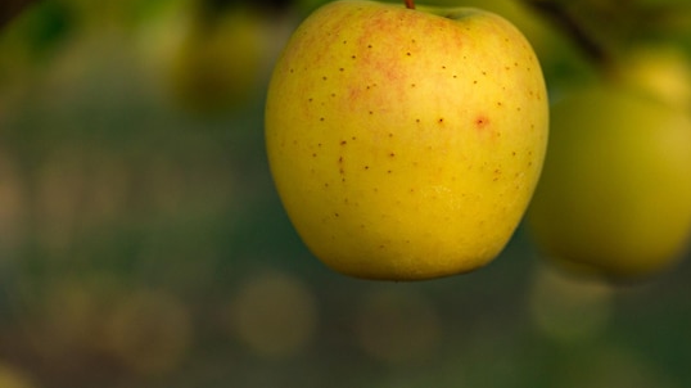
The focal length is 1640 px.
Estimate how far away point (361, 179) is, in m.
0.42
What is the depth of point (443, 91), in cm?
41.6
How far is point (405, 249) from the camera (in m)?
0.43
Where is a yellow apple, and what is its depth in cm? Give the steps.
Position in the image: (406, 138)
Edges: (367, 1), (445, 274)
Apparent size = √((445 - 367)² + (274 - 1)²) = 284 px
Actual size ≈ 7.3 cm
Depth = focal length · actual size / apparent size = 1640 · 7.3 / 284 = 42.2 cm
